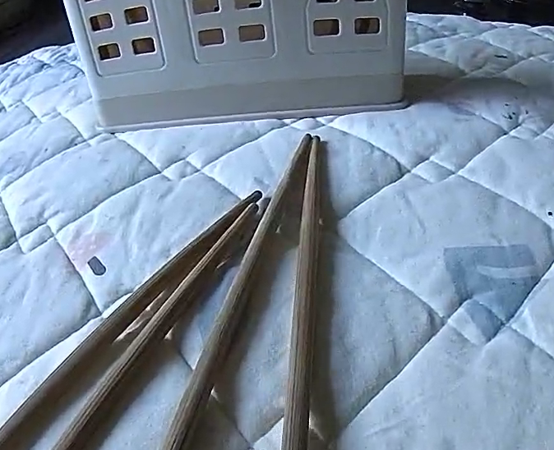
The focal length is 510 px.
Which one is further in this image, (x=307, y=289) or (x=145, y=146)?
(x=145, y=146)

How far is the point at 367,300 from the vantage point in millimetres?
170

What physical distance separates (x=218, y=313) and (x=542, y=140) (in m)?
0.207

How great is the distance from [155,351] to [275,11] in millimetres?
189

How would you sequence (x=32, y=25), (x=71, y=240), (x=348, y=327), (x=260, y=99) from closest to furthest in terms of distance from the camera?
(x=348, y=327) → (x=71, y=240) → (x=260, y=99) → (x=32, y=25)

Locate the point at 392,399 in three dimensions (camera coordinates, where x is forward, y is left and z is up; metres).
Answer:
(0.137, -0.034, -0.050)

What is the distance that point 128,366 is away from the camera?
0.150 meters

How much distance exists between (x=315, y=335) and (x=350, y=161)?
111mm

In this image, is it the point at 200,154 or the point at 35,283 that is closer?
the point at 35,283

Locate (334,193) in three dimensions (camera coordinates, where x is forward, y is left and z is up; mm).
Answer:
(223, -25, 14)

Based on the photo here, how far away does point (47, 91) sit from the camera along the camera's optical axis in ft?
1.319

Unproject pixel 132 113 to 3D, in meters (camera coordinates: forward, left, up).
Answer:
(0.299, 0.087, 0.071)

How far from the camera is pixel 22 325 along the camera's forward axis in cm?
17.6

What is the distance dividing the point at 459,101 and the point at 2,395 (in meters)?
0.289

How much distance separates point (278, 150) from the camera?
0.258 metres

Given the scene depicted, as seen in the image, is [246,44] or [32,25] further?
[32,25]

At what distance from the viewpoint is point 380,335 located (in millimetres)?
157

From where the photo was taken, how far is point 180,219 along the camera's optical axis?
21.7 cm

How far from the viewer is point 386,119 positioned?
27.9 cm

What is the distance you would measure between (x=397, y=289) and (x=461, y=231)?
4.5 centimetres

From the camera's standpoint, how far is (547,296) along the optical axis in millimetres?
164

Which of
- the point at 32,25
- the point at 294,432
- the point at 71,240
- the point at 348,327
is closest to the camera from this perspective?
the point at 294,432

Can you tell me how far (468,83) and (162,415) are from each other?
29.2 centimetres
